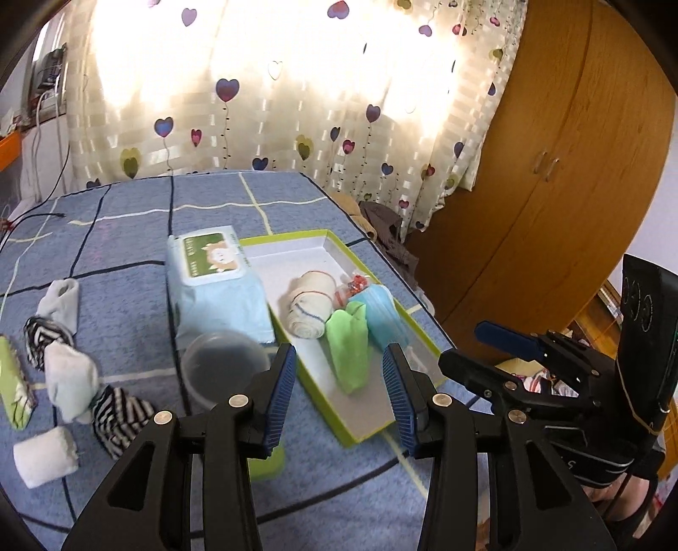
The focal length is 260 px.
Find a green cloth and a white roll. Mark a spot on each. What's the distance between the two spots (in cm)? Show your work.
Green cloth: at (347, 333), depth ≈ 27.6 cm
White roll: at (312, 299), depth ≈ 27.0 cm
Offset in the image plane ≈ 5.2 cm
Depth offset = 27.6 - 27.0 = 0.6 cm
Distance = √(offset in the image plane² + depth offset²) = √(5.2² + 0.6²) = 5.2 cm
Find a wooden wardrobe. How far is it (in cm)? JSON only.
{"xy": [519, 251], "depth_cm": 77.4}
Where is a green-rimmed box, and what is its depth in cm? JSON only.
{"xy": [283, 257], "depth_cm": 37.6}
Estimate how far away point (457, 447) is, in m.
0.053
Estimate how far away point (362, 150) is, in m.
0.802
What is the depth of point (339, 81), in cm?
52.7
